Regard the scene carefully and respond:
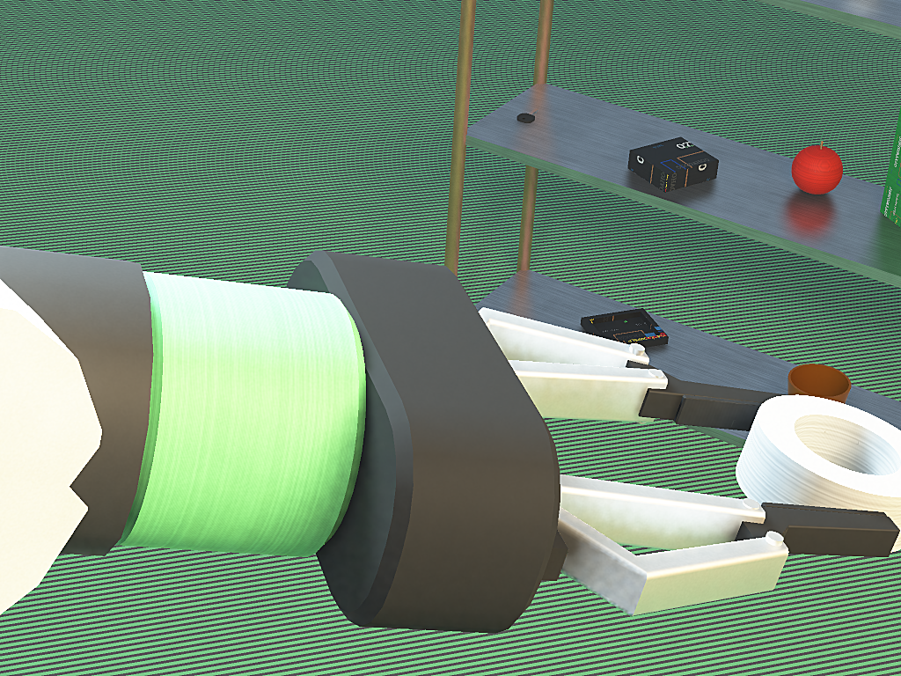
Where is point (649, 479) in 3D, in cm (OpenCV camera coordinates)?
(24.7, 17.5, 238.5)

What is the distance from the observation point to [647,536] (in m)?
0.496

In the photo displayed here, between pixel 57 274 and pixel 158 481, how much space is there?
5.4 cm

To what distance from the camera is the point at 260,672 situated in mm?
2045

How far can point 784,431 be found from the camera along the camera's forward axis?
543 millimetres

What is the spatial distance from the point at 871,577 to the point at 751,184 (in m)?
0.512

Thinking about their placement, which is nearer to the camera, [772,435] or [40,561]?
[40,561]

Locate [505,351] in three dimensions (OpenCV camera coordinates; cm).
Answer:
(1.6, 0.4, 56.7)

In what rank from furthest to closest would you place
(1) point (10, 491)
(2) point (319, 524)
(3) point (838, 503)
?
1. (3) point (838, 503)
2. (2) point (319, 524)
3. (1) point (10, 491)

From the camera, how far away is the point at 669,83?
341.6cm

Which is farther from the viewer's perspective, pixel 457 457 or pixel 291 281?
pixel 291 281

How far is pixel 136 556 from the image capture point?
2197 millimetres

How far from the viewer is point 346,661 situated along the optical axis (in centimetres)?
206.7

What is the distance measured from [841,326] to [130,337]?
237.0 cm

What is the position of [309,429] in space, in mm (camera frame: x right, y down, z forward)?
(-34, 22, 456)

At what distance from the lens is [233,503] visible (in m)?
0.456

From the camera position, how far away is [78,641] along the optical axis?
81.47 inches

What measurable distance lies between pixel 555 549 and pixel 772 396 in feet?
0.450

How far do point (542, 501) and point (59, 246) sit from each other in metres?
2.423

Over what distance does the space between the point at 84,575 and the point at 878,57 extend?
2014 mm

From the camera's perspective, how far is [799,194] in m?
2.389

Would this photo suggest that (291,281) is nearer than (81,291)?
No

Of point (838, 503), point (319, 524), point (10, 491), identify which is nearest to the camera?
point (10, 491)
